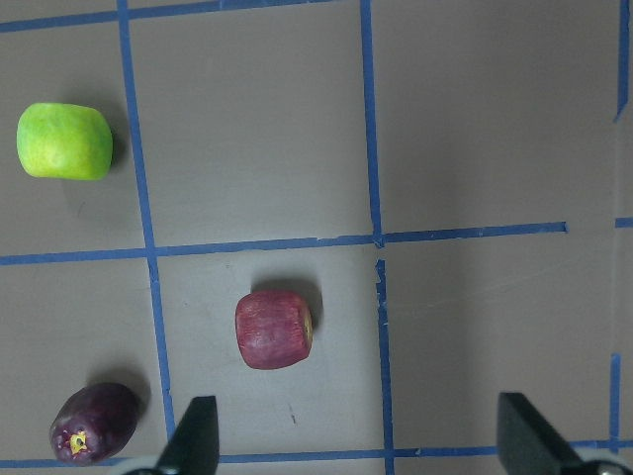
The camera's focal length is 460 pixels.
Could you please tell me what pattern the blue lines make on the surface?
A grid with some gaps

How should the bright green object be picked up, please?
Gently, gripping it by opposite sides

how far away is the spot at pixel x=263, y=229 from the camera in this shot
around 48 centimeters

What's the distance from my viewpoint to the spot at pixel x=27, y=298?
around 50 centimeters

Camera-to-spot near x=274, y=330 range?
around 42 centimeters

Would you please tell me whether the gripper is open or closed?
The gripper is open, with its dark fingertips spread well apart.

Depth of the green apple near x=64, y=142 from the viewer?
around 41 centimeters

